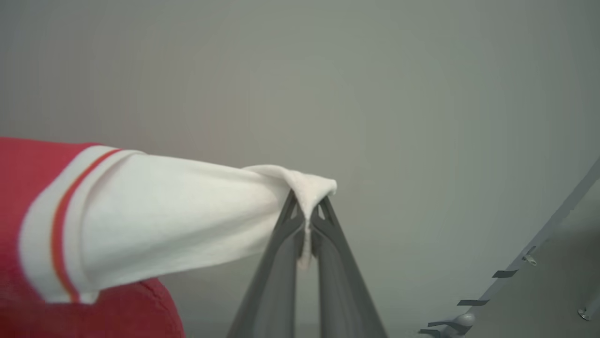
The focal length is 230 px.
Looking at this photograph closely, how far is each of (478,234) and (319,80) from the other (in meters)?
0.33

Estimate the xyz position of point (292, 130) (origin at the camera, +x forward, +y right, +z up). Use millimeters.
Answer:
(243, -7, 39)

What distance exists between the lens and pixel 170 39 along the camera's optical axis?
19.7 centimetres

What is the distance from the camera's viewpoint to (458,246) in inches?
13.80

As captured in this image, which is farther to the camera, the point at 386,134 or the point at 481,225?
the point at 481,225

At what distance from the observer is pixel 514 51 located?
0.714ft

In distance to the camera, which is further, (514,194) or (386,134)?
(514,194)

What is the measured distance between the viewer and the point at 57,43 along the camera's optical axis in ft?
0.63

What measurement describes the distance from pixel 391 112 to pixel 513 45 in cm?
13.2

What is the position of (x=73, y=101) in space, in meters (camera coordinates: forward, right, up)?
(0.216, -0.221, 0.065)

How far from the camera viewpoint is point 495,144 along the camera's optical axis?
0.26 m

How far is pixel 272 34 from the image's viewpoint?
0.20 metres

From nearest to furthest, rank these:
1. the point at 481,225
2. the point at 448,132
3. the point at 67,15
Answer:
the point at 67,15
the point at 448,132
the point at 481,225

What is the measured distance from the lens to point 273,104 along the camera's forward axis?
22.9cm

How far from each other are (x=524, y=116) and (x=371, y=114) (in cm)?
17.8

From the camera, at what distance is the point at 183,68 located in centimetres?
20.9

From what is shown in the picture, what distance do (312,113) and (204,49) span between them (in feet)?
0.38

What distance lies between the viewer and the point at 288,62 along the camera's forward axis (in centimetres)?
21.1

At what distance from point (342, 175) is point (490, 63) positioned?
18.5 centimetres

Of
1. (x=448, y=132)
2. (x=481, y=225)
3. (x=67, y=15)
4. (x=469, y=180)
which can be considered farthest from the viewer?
(x=481, y=225)

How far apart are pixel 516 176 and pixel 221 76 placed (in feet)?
1.23

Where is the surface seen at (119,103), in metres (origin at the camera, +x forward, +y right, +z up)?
(0.220, -0.176, 0.063)

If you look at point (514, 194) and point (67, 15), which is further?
point (514, 194)
